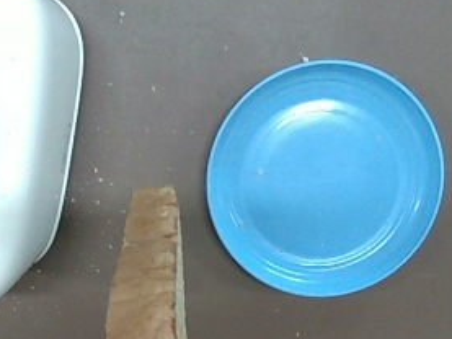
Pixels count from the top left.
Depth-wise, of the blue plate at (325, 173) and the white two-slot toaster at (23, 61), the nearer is the white two-slot toaster.
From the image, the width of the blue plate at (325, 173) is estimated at 8 in.
